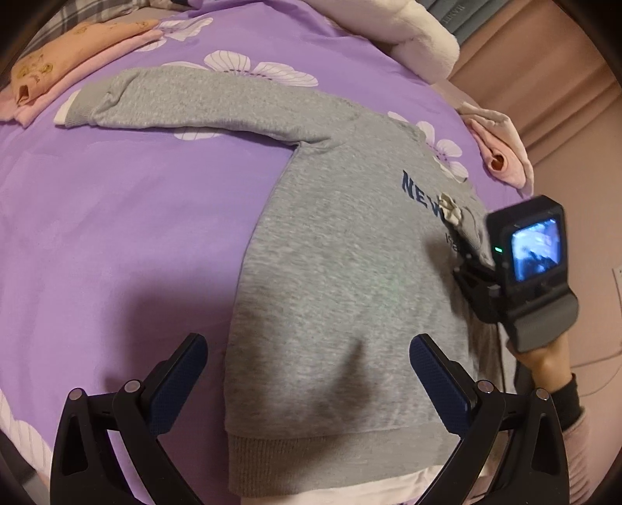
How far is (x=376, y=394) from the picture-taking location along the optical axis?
0.138 m

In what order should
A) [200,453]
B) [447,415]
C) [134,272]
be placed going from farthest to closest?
1. [134,272]
2. [200,453]
3. [447,415]

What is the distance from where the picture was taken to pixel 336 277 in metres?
0.154

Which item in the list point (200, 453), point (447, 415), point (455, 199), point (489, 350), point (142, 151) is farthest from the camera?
point (455, 199)

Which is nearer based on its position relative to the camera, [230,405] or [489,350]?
[230,405]

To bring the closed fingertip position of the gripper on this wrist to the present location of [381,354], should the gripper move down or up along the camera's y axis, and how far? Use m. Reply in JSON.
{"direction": "down", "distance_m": 0.026}

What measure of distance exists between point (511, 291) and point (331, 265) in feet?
0.480

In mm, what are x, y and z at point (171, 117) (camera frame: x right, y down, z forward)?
(-116, -125, 148)

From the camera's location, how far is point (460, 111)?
0.506 meters

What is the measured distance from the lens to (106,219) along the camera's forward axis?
4.22 inches

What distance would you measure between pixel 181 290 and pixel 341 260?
103 mm

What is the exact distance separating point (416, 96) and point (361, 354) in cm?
53.0

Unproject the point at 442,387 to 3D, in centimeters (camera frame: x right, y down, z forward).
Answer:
(5.0, 4.5, 7.2)

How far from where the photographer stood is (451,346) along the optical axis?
181 millimetres

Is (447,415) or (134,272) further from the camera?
(134,272)

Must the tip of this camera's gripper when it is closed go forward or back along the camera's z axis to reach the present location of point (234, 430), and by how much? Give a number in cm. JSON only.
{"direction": "back", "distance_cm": 3.9}

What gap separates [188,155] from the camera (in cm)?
14.9

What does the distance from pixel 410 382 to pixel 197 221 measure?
0.183 metres

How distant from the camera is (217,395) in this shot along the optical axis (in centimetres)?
10.5

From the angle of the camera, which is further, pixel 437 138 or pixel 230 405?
pixel 437 138

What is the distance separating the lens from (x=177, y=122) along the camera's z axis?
0.147 m

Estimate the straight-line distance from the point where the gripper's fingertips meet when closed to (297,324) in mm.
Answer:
7

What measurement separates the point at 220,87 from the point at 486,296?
0.341 meters

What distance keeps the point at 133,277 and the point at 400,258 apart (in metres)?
0.194

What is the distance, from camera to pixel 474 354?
0.201 metres

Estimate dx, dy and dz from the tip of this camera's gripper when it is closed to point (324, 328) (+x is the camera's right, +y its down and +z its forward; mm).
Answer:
(9, 1, 8)

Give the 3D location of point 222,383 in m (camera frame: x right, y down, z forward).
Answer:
(-0.046, 0.061, 0.109)
